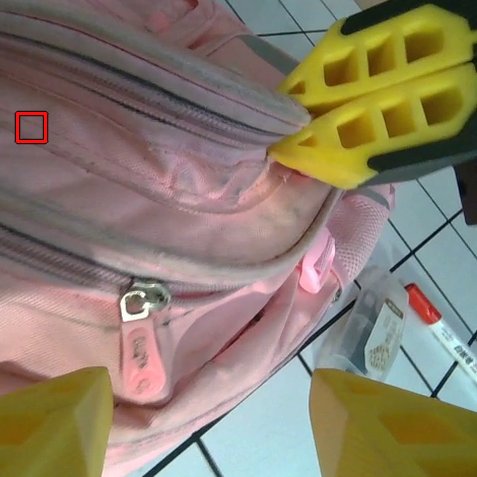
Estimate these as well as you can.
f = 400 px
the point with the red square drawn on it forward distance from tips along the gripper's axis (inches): 1.9
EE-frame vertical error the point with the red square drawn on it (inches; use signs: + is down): -2.0
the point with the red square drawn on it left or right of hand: left
